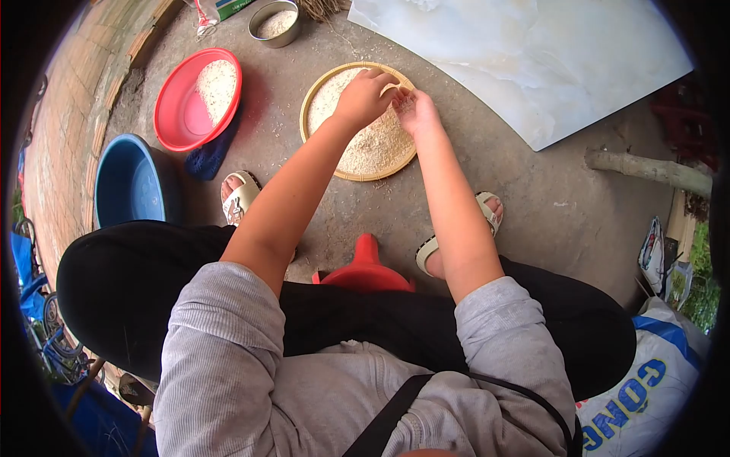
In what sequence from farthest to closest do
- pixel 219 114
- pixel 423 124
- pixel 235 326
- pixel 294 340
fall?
pixel 219 114
pixel 423 124
pixel 294 340
pixel 235 326

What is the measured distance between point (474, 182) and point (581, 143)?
0.442m

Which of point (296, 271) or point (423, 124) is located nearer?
point (423, 124)

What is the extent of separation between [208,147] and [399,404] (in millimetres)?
615

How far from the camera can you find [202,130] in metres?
0.436

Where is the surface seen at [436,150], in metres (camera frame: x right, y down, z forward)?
(0.102, -0.119, 0.339)

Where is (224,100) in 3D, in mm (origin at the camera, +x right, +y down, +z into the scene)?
(-340, -295, 410)

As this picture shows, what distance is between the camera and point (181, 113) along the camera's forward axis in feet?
1.362

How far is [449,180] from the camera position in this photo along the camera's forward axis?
1.060 feet

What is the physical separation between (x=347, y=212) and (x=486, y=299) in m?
0.377

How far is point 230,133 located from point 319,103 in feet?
0.758

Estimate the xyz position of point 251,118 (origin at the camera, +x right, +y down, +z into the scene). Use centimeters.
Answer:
(-28.4, -25.9, 46.5)

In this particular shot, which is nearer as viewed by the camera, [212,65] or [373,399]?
[373,399]

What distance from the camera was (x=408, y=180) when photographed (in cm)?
52.5

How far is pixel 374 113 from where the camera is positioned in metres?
0.343

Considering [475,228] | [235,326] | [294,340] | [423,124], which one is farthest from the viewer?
[423,124]

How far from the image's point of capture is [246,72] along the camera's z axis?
1.404 feet

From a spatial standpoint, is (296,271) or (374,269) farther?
(296,271)

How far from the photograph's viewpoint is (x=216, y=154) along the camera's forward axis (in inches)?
18.16

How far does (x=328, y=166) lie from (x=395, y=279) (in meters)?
0.248

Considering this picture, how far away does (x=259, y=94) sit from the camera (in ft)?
1.477

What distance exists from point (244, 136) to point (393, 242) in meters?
0.449

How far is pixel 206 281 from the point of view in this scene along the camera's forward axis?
16.3 cm
